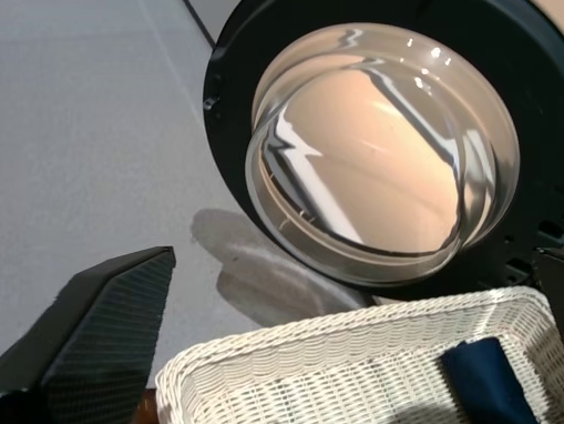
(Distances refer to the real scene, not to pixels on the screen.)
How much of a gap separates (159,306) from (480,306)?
45.6cm

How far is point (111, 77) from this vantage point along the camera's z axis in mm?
1177

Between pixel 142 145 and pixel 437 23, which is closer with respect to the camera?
pixel 437 23

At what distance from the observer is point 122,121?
3.537 feet

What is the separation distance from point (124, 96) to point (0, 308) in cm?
60.2

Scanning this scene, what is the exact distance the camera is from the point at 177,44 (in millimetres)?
1320

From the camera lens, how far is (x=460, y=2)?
1.093 ft

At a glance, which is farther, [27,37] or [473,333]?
[27,37]

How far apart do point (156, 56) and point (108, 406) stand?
131.8cm

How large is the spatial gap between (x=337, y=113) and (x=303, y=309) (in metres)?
0.486

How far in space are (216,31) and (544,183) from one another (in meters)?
1.090

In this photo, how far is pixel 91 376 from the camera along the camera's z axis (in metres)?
0.075

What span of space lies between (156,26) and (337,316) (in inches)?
49.42

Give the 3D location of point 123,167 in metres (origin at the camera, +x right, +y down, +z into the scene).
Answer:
(-0.352, -0.100, 0.989)

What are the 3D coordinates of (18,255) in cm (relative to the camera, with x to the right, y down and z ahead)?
(-48.4, 8.1, 82.0)

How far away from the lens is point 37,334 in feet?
0.239

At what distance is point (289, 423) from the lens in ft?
1.255

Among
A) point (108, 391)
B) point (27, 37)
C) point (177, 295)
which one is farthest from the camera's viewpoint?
point (27, 37)

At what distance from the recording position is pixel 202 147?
41.95 inches

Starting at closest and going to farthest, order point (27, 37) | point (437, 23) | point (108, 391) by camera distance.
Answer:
point (108, 391) < point (437, 23) < point (27, 37)

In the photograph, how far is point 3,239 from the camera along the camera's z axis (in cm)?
83.7

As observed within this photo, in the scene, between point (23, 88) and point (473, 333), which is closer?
point (473, 333)

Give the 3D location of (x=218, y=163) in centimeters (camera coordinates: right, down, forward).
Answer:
(-8.3, -6.3, 58.3)
